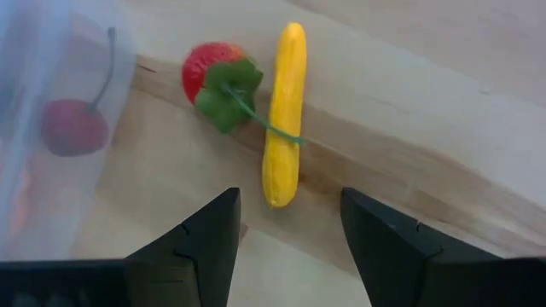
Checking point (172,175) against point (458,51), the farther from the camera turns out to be point (172,175).
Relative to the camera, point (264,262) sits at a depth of 122 mm.
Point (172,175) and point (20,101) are 82 mm apart.
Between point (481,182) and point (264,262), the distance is 91 mm.
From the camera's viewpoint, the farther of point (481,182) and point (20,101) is point (20,101).
